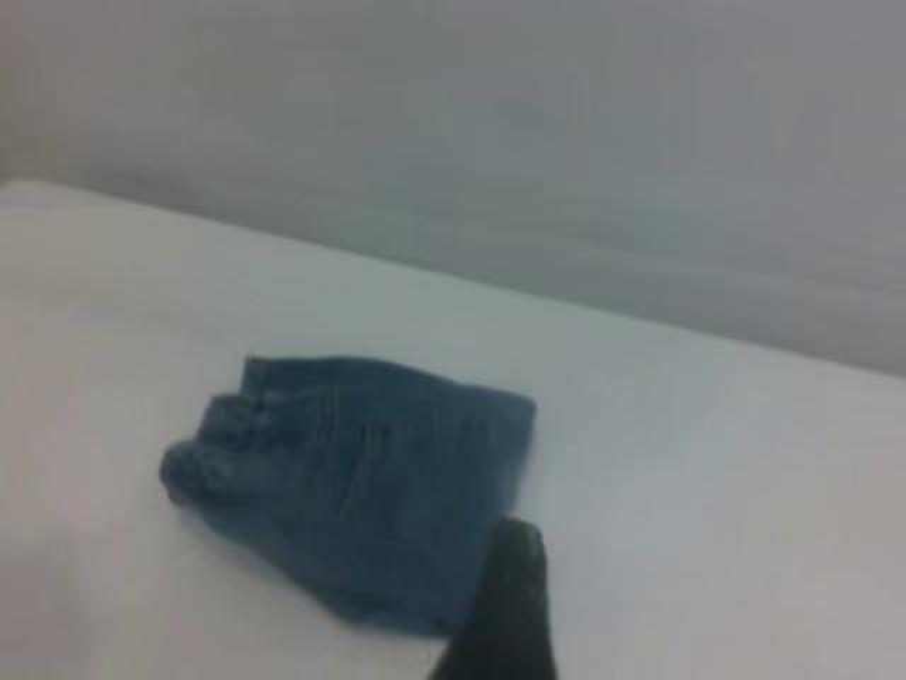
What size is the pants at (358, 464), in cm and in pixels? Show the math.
Physical span ≈ 24.6 cm
Endpoints: (214, 398), (492, 525)
Span in the image = √((492 - 214)² + (525 - 398)²) = 306 px
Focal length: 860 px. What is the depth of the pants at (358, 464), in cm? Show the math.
Depth = focal length · physical span / span in the image = 860 · 24.6 / 306 = 69.1 cm
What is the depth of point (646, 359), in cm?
82.8
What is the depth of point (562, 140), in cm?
87.5
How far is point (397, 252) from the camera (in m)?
1.049
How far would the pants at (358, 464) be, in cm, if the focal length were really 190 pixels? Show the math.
Depth = focal length · physical span / span in the image = 190 · 24.6 / 306 = 15.3 cm
